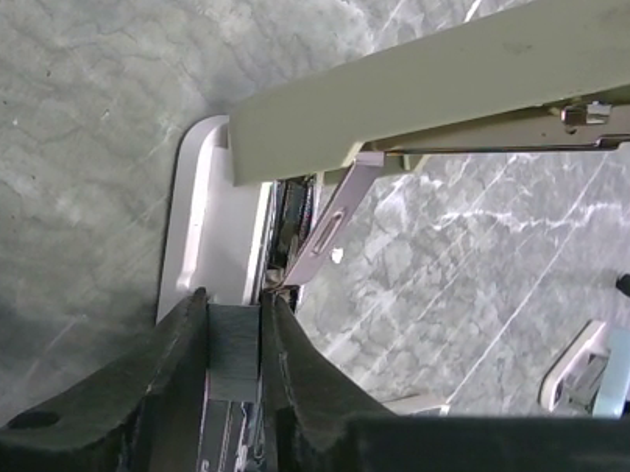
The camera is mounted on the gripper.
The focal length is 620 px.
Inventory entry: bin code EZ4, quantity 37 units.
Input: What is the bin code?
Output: EZ4
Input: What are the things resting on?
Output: A grey marble-patterned surface
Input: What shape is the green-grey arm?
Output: Long and narrow
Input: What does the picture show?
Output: A robot gripper's dark jaws are at an opened stapler with a green-grey top arm, lying on a grey marbled surface.
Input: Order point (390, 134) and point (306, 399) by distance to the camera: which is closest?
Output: point (306, 399)
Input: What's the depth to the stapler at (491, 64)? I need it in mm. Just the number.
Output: 98
